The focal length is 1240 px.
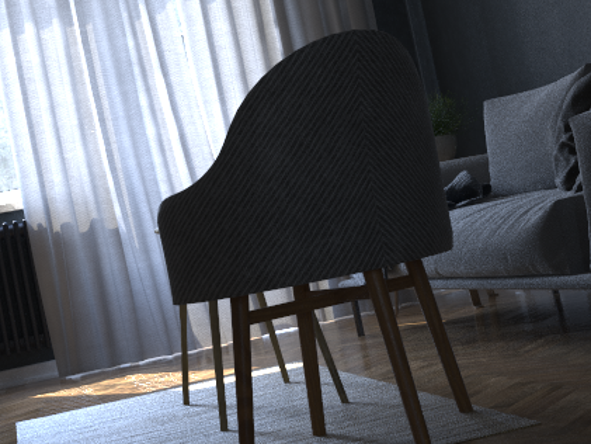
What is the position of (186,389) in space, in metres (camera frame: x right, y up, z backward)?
(-0.33, -0.50, -3.76)

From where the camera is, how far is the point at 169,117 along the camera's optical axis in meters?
5.79

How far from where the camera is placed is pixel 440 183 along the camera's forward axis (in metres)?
2.59

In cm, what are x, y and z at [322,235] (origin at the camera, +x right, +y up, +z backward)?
(5, -2, -238)

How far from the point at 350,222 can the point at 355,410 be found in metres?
0.78

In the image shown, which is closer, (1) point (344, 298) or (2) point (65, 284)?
(1) point (344, 298)

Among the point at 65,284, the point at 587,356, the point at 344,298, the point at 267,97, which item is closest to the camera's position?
the point at 267,97

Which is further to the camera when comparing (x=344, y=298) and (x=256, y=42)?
(x=256, y=42)

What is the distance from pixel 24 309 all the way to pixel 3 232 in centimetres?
39

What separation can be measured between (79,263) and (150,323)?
1.41ft

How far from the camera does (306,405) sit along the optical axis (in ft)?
10.7

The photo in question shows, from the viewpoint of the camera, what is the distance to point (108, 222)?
5655 mm

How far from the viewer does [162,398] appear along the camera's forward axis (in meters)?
4.07

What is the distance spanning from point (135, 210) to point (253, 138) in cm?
339

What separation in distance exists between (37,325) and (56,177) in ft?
2.23

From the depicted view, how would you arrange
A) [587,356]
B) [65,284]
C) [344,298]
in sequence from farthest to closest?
1. [65,284]
2. [587,356]
3. [344,298]

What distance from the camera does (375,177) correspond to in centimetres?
241

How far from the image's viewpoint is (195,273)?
2453 mm

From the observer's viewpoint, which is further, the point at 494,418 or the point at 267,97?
the point at 494,418

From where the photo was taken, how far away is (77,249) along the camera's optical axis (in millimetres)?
5662

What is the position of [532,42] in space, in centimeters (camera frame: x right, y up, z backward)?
(94, 72, -501)

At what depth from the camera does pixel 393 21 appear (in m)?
6.26

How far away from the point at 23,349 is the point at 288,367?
1.87 m
